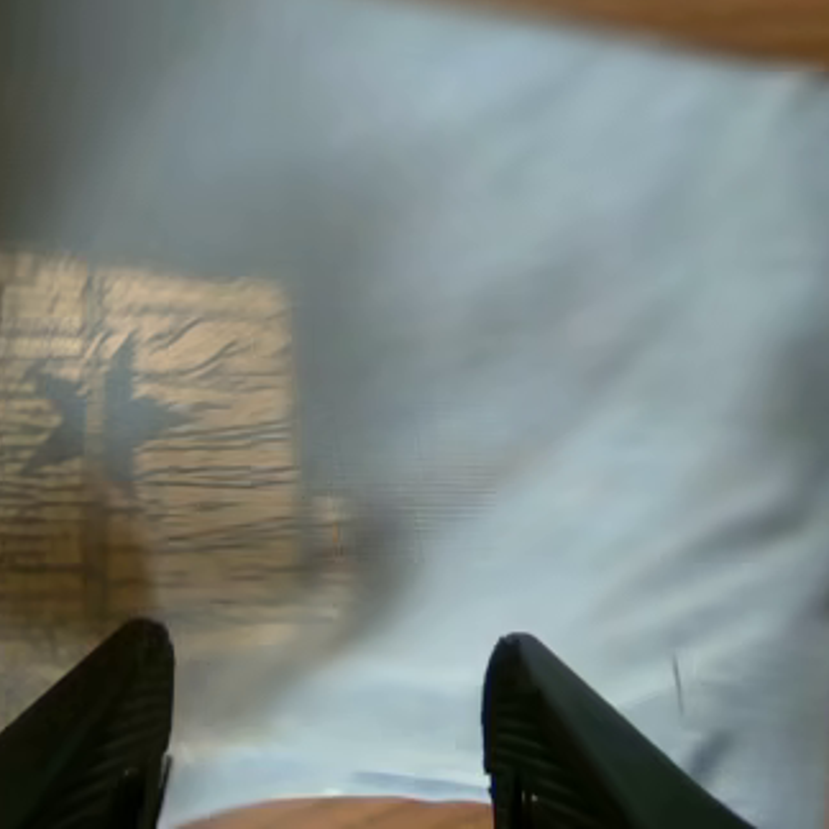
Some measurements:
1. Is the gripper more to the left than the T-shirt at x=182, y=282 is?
no
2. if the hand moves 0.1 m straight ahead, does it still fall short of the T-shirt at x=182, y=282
no
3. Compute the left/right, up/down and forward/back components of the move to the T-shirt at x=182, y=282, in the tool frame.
left by 0.027 m; up by 0.020 m; forward by 0.072 m
